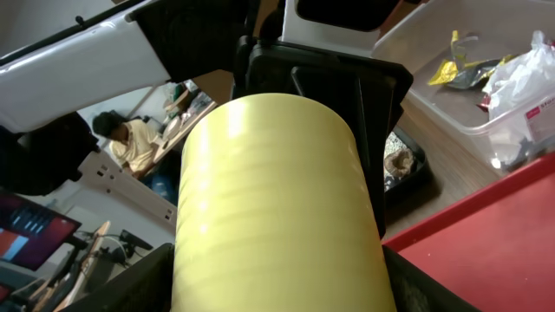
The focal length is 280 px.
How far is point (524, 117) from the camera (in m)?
0.282
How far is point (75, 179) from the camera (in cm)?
31.3
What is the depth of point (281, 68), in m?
0.133
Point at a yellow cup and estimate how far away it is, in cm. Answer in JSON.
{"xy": [278, 248], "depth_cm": 6.7}
